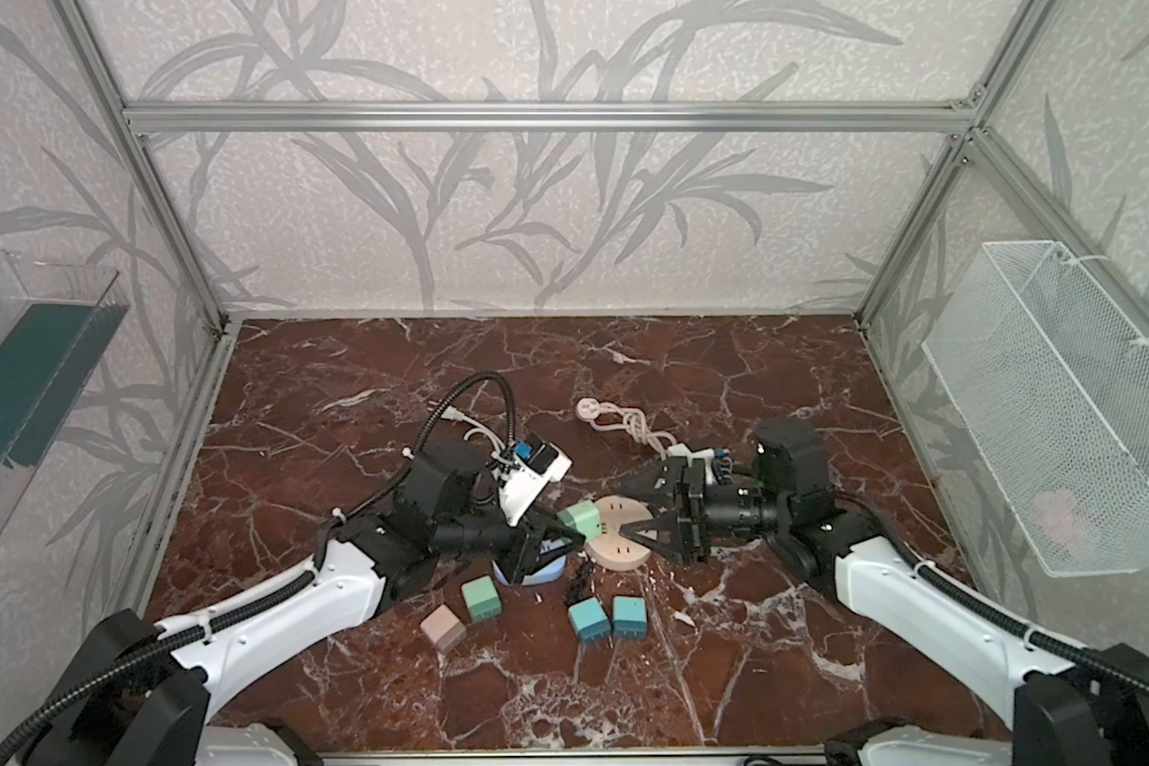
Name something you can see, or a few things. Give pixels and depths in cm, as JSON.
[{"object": "teal green cube charger", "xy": [628, 611], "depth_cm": 87.8}, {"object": "green cube charger", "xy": [484, 602], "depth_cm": 87.8}, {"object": "pink cube charger", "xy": [442, 626], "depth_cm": 85.9}, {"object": "black coiled usb cable", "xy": [582, 587], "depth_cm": 90.7}]
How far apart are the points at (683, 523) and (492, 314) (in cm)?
62.3
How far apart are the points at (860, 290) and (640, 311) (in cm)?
40.2
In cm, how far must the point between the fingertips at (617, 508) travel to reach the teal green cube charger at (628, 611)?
18.0
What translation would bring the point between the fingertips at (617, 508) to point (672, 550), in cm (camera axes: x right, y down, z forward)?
5.6, 4.0, -2.9
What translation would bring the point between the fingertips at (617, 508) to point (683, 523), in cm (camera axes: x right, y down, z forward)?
6.2, 0.5, -5.4
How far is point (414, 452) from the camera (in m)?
0.644
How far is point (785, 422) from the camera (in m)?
0.704
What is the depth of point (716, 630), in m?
0.880
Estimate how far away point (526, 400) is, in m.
1.128
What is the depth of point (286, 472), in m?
1.034
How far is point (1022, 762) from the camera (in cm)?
44.3
